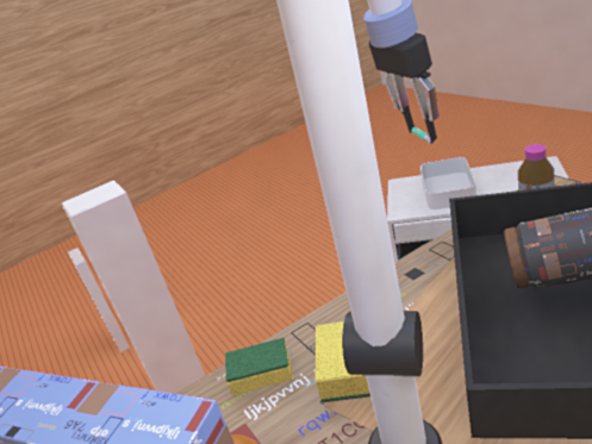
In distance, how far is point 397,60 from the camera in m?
0.817

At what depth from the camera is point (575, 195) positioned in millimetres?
862

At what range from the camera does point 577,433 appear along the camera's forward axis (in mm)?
579

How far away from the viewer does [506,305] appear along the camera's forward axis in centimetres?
77.3

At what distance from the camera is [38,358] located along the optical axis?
2.458 meters

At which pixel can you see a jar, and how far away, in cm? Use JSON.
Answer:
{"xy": [568, 248], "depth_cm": 69.1}

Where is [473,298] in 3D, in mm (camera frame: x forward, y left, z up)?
(801, -250, -108)

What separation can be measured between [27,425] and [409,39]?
67.6 centimetres

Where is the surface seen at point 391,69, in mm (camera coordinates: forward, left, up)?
(845, -140, 224)

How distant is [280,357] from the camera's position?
0.744m

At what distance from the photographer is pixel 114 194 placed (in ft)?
5.396

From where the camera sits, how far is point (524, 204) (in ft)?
2.899

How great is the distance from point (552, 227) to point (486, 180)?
1387mm

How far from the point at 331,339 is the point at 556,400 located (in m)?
0.276

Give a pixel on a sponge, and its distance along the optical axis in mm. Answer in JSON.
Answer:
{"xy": [257, 366], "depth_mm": 740}
